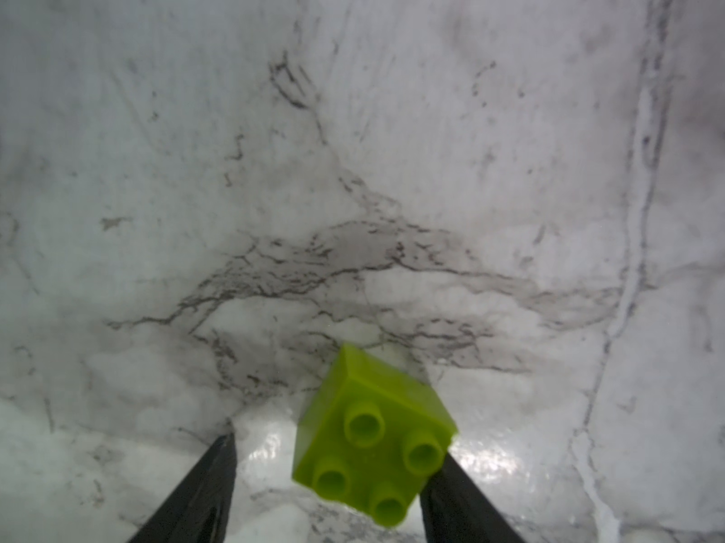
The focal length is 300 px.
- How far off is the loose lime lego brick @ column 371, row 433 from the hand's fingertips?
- Roughly 0.034m.
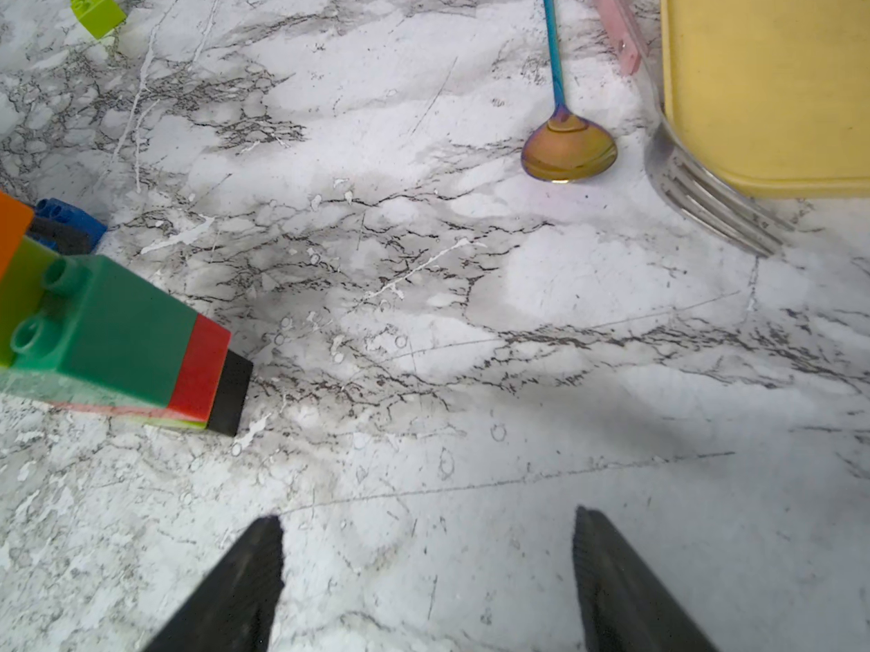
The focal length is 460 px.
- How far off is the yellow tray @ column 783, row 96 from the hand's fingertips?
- Roughly 0.222m.
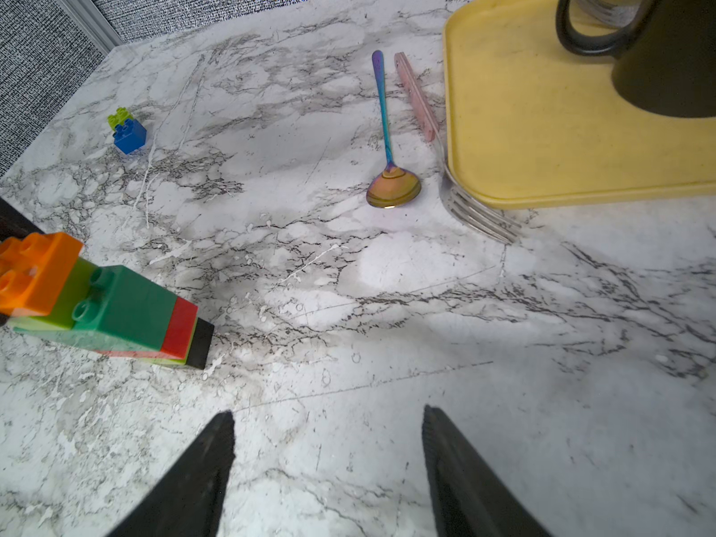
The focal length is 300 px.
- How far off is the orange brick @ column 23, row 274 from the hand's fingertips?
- Roughly 0.131m.
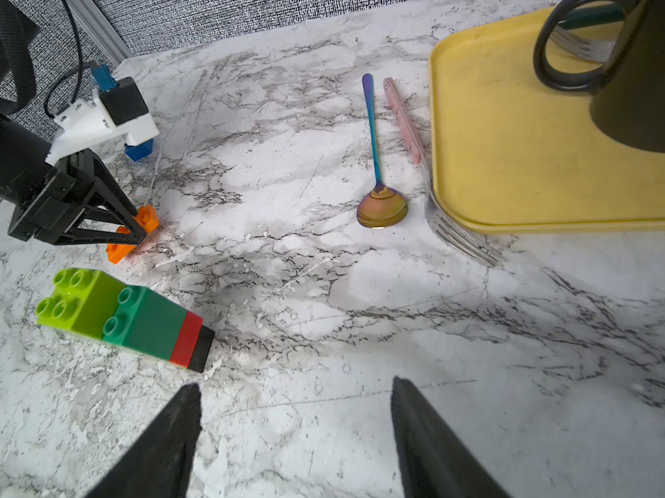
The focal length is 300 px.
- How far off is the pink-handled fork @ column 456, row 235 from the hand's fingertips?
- Roughly 0.171m.
